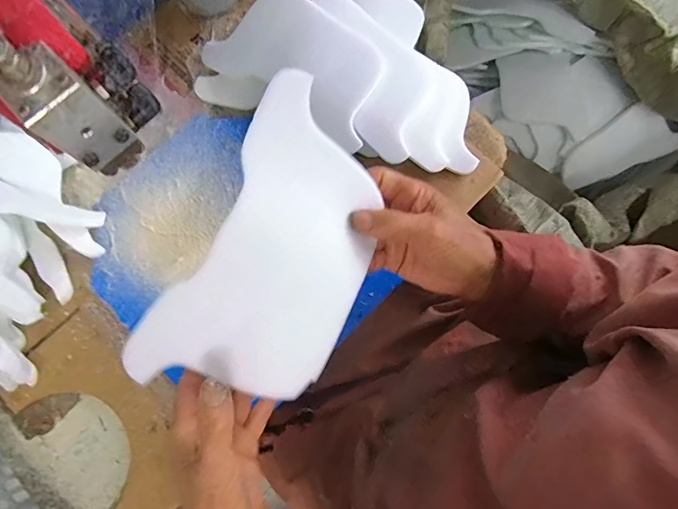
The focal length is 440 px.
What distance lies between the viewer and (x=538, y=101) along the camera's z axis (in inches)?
29.36

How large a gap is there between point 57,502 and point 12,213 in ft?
1.032

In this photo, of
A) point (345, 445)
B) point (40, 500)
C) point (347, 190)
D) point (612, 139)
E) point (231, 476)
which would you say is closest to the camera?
point (231, 476)

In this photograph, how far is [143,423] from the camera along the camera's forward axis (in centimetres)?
48.8

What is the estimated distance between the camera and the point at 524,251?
0.355m

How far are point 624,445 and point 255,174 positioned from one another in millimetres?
271

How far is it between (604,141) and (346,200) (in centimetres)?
61.5

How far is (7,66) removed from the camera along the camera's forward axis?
0.664 ft

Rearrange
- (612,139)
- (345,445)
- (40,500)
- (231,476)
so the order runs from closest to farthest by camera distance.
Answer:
(231,476), (40,500), (345,445), (612,139)

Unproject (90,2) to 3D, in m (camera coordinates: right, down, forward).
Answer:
(-0.303, -0.307, 0.538)

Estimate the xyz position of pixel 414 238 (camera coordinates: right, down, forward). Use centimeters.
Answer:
(5.7, -1.3, 33.8)

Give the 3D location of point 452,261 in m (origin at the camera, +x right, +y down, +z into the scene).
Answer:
(0.090, 0.006, 0.347)

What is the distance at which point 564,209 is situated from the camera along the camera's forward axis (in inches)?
26.92

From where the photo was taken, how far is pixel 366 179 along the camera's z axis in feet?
1.130

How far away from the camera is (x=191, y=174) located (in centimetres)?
53.9

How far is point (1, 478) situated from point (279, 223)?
49.0 centimetres

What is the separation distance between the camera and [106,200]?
21.08 inches

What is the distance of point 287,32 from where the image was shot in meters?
0.522

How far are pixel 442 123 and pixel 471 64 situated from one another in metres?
0.377

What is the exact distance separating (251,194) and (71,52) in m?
0.134

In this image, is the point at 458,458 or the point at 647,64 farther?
the point at 647,64

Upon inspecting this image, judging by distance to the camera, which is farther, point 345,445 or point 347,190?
point 345,445

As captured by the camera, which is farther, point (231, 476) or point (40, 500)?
point (40, 500)
